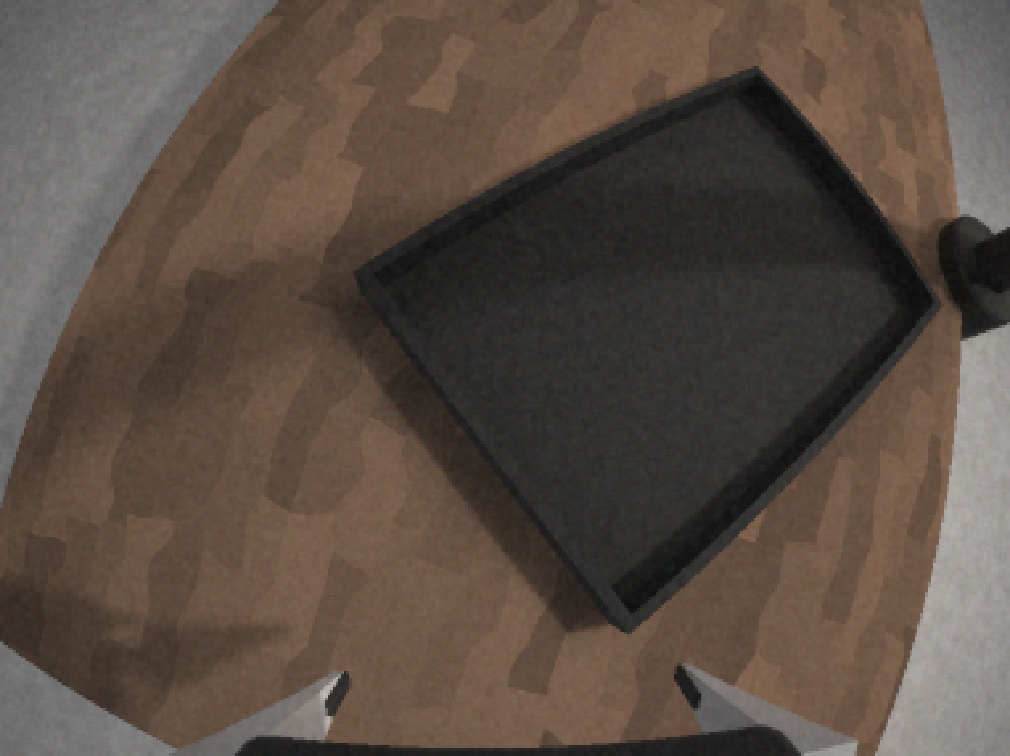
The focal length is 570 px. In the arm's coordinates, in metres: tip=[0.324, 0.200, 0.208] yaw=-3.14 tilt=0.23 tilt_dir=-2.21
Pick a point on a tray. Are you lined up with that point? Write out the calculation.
Tray: at (657, 329)
Going straight down, the gripper lands at: (473, 604)
Error right in the image ≈ 0.092 m
Error up in the image ≈ 0.129 m
Image right, in the arm's axes = (cos(yaw), sin(yaw)) = (cos(-3.14), sin(-3.14)) = (-1.000, -0.002)
Image up, in the arm's axes = (-sin(yaw), cos(yaw)) = (0.002, -1.000)
Move = error right * image right + error up * image up = 0.092 * (-1.000, -0.002) + 0.129 * (0.002, -1.000) = (-0.092, -0.129) m
Target = tip + move = (0.324, 0.200) + (-0.092, -0.129) = (0.232, 0.071) m
Distance to move = sqrt((-0.092)^2 + (-0.129)^2) = 0.158 m
Lined up (within 0.02 m)? 0.158 >= 0.02, so no
